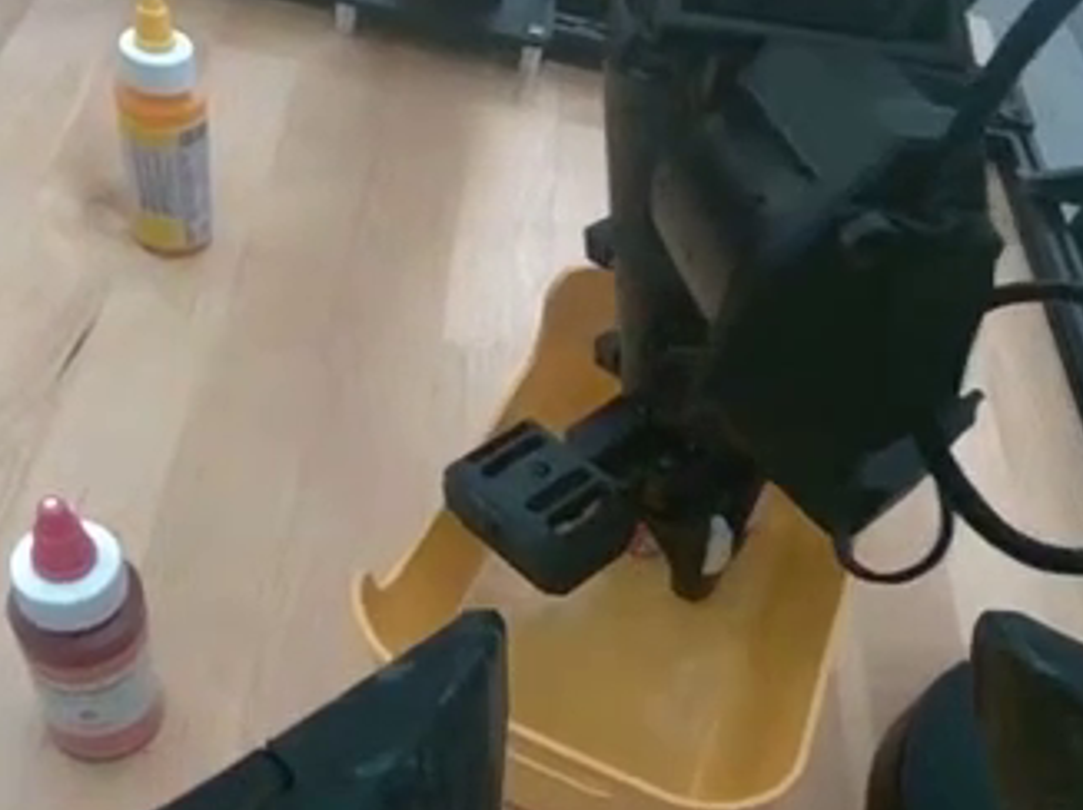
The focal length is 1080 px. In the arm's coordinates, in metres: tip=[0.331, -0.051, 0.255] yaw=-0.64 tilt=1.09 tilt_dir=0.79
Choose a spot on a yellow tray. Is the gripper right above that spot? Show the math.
Yellow tray: pixel (669, 685)
Spot straight below the gripper: below the picture
Gap right in the picture ≈ 0.078 m
Gap up in the picture ≈ 0.154 m
Picture right, in the arm's axes = (cos(yaw), sin(yaw)) = (cos(-0.64), sin(-0.64)) = (0.802, -0.597)
Picture up, in the arm's axes = (-sin(yaw), cos(yaw)) = (0.597, 0.802)
Move = gap right * picture right + gap up * picture up = 0.078 * (0.802, -0.597) + 0.154 * (0.597, 0.802) = (0.154, 0.077) m
Goal = tip + move = (0.331, -0.051) + (0.154, 0.077) = (0.485, 0.026) m
Distance to move = sqrt(0.154^2 + 0.077^2) = 0.172 m
Lined up (within 0.02 m)? 0.172 >= 0.02, so no
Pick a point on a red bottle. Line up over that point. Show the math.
Red bottle: pixel (78, 609)
Spot straight below the gripper: below the picture
Gap right in the picture ≈ -0.110 m
Gap up in the picture ≈ 0.100 m
Picture right, in the arm's axes = (cos(yaw), sin(yaw)) = (cos(-0.64), sin(-0.64)) = (0.802, -0.597)
Picture up, in the arm's axes = (-sin(yaw), cos(yaw)) = (0.597, 0.802)
Move = gap right * picture right + gap up * picture up = -0.110 * (0.802, -0.597) + 0.100 * (0.597, 0.802) = (-0.029, 0.146) m
Goal = tip + move = (0.331, -0.051) + (-0.029, 0.146) = (0.302, 0.095) m
Distance to move = sqrt((-0.029)^2 + 0.146^2) = 0.149 m
Already lined up (within 0.02 m)? 0.149 >= 0.02, so no
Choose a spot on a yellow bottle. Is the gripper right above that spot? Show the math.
Yellow bottle: pixel (161, 78)
Spot straight below the gripper: below the picture
Gap right in the picture ≈ -0.153 m
Gap up in the picture ≈ 0.339 m
Picture right, in the arm's axes = (cos(yaw), sin(yaw)) = (cos(-0.64), sin(-0.64)) = (0.802, -0.597)
Picture up, in the arm's axes = (-sin(yaw), cos(yaw)) = (0.597, 0.802)
Move = gap right * picture right + gap up * picture up = -0.153 * (0.802, -0.597) + 0.339 * (0.597, 0.802) = (0.080, 0.363) m
Goal = tip + move = (0.331, -0.051) + (0.080, 0.363) = (0.411, 0.312) m
Distance to move = sqrt(0.080^2 + 0.363^2) = 0.372 m
Lined up (within 0.02 m)? 0.372 >= 0.02, so no
